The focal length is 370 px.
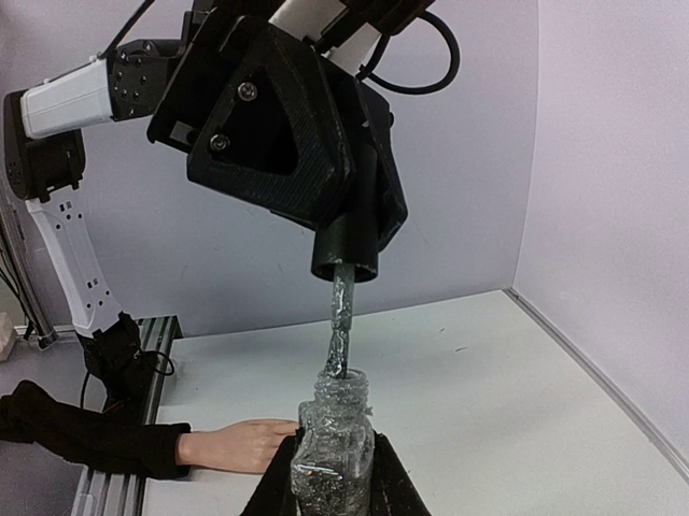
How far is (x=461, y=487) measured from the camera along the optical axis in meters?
0.376

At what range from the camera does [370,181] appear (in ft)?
0.303

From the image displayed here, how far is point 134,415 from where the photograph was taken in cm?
46.3

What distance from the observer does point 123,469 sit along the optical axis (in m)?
0.374

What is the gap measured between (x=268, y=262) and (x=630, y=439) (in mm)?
678

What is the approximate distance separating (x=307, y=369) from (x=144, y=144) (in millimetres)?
456

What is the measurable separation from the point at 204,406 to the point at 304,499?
0.517m

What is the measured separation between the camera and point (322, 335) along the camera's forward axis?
668mm

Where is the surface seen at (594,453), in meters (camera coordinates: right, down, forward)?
(0.358, 0.270, 0.380)

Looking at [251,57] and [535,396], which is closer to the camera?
[251,57]

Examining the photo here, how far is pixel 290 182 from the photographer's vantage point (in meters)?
0.096

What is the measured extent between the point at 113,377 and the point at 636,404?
0.821m

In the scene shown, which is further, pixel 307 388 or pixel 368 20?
pixel 307 388

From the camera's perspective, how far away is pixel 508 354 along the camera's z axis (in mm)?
592

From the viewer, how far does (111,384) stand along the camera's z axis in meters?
0.461

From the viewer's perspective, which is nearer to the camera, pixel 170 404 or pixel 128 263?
pixel 170 404

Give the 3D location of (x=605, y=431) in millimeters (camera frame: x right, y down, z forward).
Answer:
(397, 256, 407)
